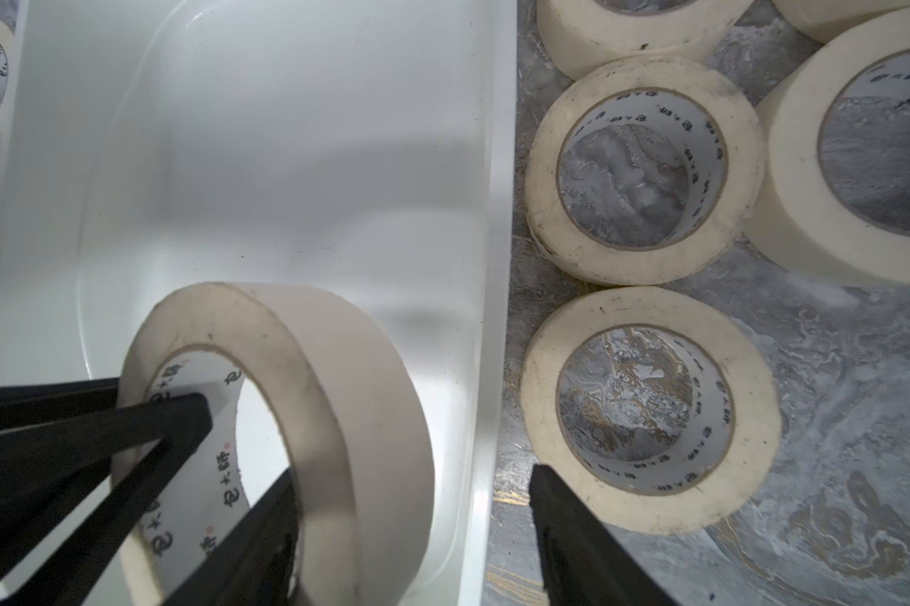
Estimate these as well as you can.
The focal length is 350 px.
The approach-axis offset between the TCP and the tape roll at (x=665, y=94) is 0.147 meters.
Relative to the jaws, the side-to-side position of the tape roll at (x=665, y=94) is 0.129 meters right.
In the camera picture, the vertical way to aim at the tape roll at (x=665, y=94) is up.
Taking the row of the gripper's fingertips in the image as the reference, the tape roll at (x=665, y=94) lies above it.
